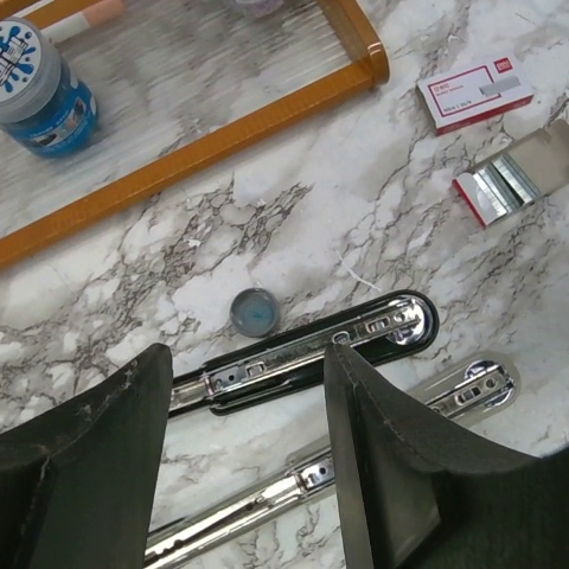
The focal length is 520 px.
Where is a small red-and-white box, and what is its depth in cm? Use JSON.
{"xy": [485, 88], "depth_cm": 34.8}
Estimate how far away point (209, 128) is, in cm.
38.1
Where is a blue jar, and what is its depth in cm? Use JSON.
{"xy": [17, 82], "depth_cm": 31.0}
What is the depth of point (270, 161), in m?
0.370
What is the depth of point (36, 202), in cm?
38.4
